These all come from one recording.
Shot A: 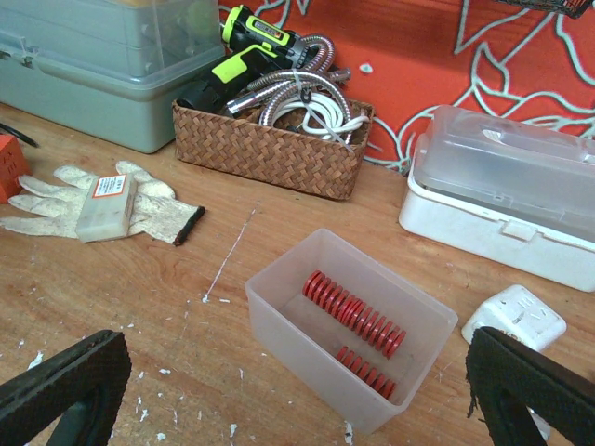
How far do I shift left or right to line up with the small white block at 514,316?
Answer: right: 19.3 cm
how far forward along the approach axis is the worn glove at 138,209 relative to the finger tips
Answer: 30.7 cm
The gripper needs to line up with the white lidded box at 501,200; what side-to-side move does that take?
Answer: right: 22.9 cm
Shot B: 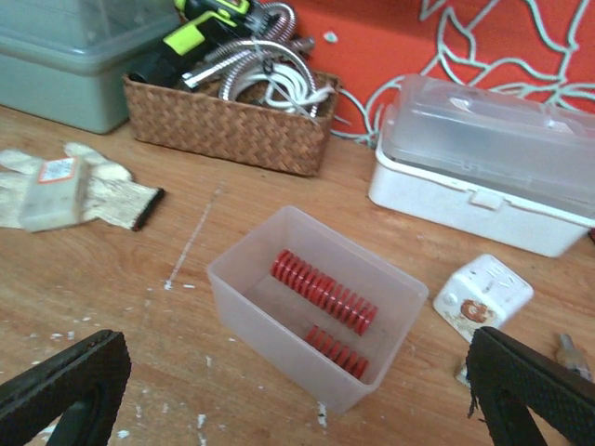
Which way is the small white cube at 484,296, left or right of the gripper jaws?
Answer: right
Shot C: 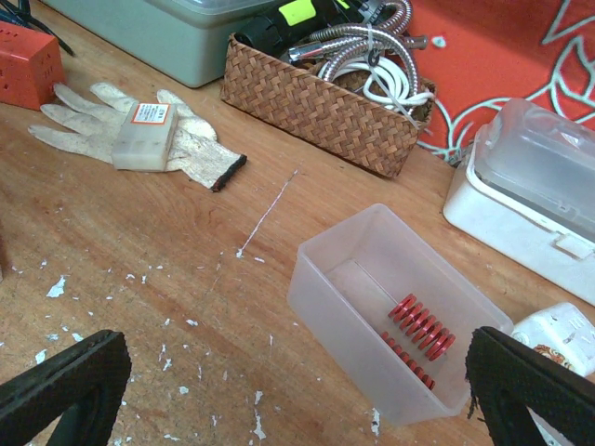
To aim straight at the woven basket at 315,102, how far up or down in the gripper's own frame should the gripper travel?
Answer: up: 0.4 cm
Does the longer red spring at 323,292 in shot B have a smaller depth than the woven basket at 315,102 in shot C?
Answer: yes
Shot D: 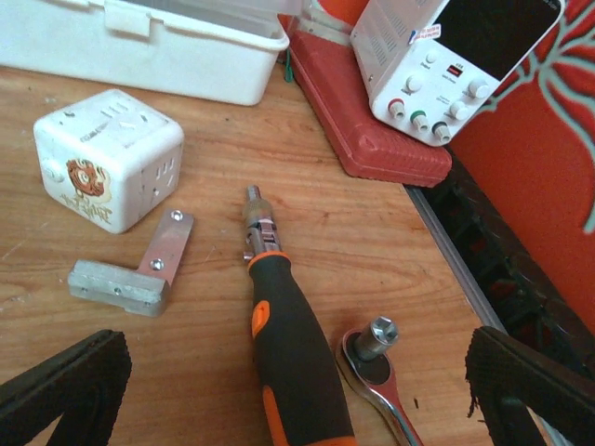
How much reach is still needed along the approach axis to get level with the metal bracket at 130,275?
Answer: 7.7 cm
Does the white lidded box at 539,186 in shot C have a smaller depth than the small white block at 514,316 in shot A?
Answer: no
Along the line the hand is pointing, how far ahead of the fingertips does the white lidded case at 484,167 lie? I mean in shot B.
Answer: 31.5 cm
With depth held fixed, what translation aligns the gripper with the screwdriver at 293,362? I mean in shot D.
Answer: left: 0.2 cm, down: 6.0 cm
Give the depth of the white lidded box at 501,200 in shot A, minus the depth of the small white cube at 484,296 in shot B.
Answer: 9.5 cm
